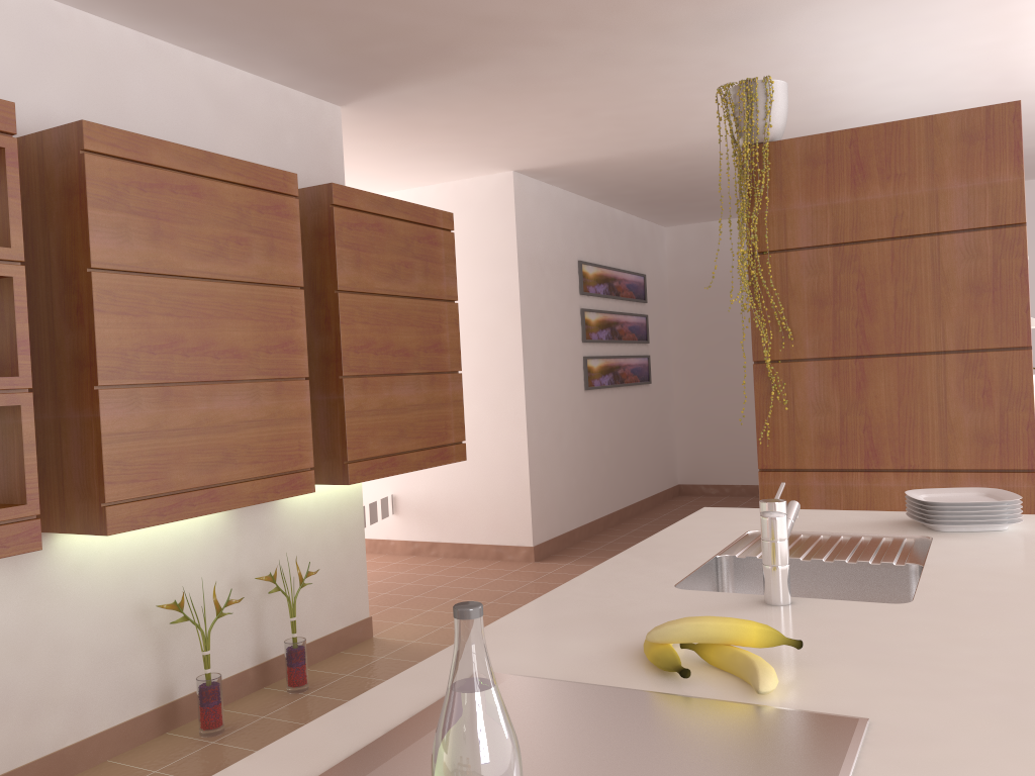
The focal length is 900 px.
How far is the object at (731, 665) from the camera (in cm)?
115.8
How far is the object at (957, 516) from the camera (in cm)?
207.2
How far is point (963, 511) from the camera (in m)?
2.061
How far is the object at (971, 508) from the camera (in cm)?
207.1
